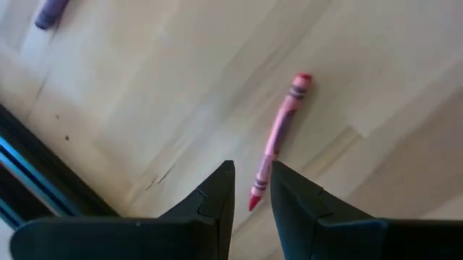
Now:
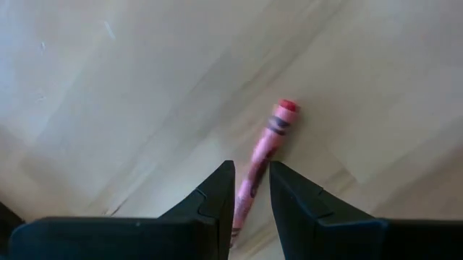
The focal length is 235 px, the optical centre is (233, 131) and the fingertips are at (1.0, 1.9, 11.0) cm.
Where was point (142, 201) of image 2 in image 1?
[185, 167]
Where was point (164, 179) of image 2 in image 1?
[203, 146]
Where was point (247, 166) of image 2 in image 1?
[272, 126]
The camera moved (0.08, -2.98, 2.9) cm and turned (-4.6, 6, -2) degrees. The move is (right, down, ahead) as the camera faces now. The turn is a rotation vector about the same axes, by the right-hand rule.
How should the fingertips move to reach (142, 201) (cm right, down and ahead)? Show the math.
Match in image 1: (185, 167)
Lens distortion: small
Corrected for the turn = (185, 167) rotated by (4.6, -6, 2) degrees = (158, 146)
Disparity in y = 146 - 201 = -55 px
Pixels from centre = 146 - 131 = 15 px
Depth = (focal length · move down - pixels from centre · move ahead) / disparity = (235 · (-2.98) - 15 · 2.9) / (-55) = (-700.3 - 43.5) / (-55) = -743.8 / (-55) = 13.5 cm
Right of the camera = (x - centre x) · depth / focal length = (142 - 233) · 13.5 / 235 = -5.2 cm
Down from the camera = (y - centre y) · depth / focal length = (201 - 131) · 13.5 / 235 = 4.0 cm
From the fingertips = (right, down, depth) - fingertips = (-5.2, 4.0, 13.5) - (1.0, 1.9, 11.0) = (-6.2, 2.1, 2.5) cm
If I closed now, would that point be between the fingertips? no
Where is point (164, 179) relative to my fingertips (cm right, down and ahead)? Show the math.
Match in image 1: (203, 146)
Lens distortion: small
Corrected for the turn = (203, 146) rotated by (4.6, -6, 2) degrees = (177, 126)
Disparity in y = 126 - 179 = -53 px
Pixels from centre = 126 - 131 = -5 px
Depth = (focal length · move down - pixels from centre · move ahead) / disparity = (235 · (-2.98) - (-5) · 2.9) / (-53) = (-700.3 - (-14.5)) / (-53) = -685.8 / (-53) = 12.9 cm
Right of the camera = (x - centre x) · depth / focal length = (164 - 233) · 12.9 / 235 = -3.8 cm
Down from the camera = (y - centre y) · depth / focal length = (179 - 131) · 12.9 / 235 = 2.6 cm
From the fingertips = (right, down, depth) - fingertips = (-3.8, 2.6, 12.9) - (1.0, 1.9, 11.0) = (-4.8, 0.7, 1.9) cm
If I closed now, would that point be between the fingertips? no
